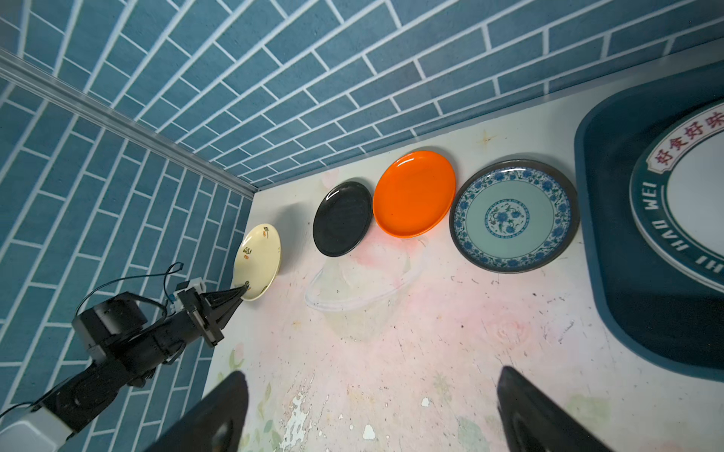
To reach the teal-patterned plate near (514,214), the black plate near (343,217) would have to move horizontally in the image, toward the right.
The teal-patterned plate near (514,214) reaches the orange plate near (416,185) after moving, by the camera's directions, 0.11 m left, 0.05 m up and 0.10 m forward.
the teal-patterned plate near (514,214) is the destination; in depth from the camera, the black plate near (343,217) goes closer
